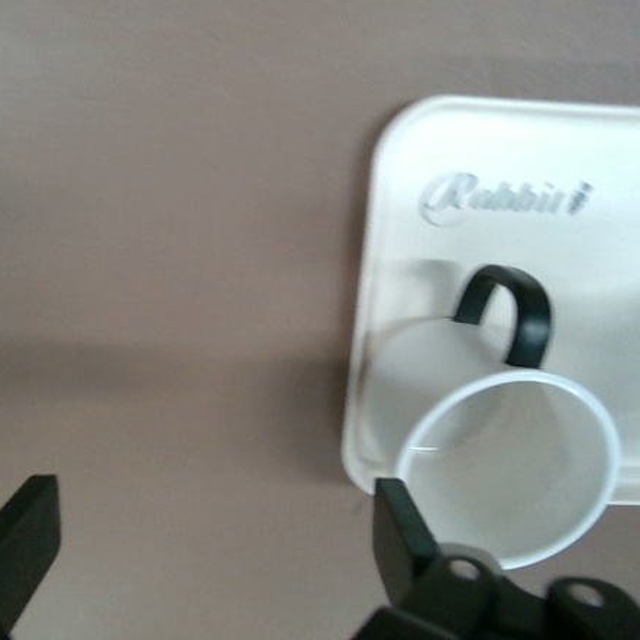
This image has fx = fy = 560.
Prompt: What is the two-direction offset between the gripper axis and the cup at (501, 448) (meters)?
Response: 0.15 m to the right, 0.03 m down

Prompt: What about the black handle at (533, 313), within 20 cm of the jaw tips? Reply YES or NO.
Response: YES

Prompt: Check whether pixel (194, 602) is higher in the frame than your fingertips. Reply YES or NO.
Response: NO

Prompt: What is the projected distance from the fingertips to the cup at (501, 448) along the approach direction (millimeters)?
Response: Approx. 141 mm

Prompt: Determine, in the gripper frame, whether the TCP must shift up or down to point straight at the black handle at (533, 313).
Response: Up

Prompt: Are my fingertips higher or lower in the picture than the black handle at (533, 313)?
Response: Lower

